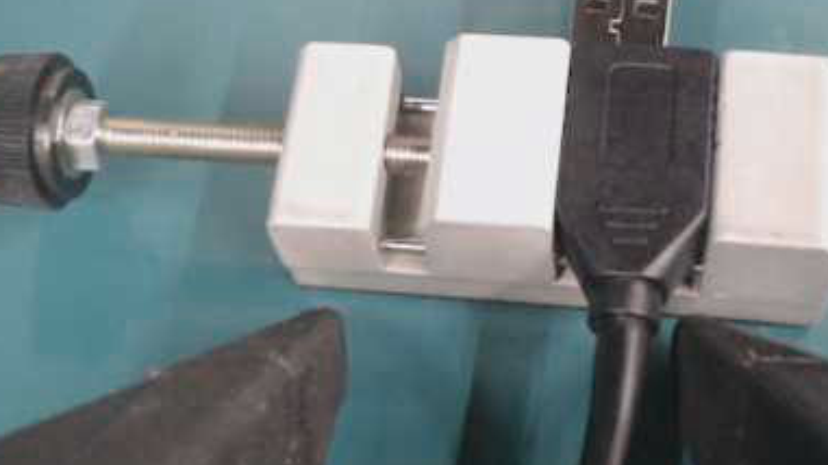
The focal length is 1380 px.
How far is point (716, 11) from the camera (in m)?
0.196
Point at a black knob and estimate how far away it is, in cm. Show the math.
Location: (24, 90)
Edge pixels: (25, 204), (36, 55)
Apparent size = sqrt((36 - 25)^2 + (204 - 55)^2) = 149 px
Physical size ≈ 1.8 cm
Distance from the camera = focal length * physical size / apparent size = 1380 * 1.8 / 149 = 16.7 cm
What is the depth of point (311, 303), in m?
0.181
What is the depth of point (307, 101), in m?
0.168
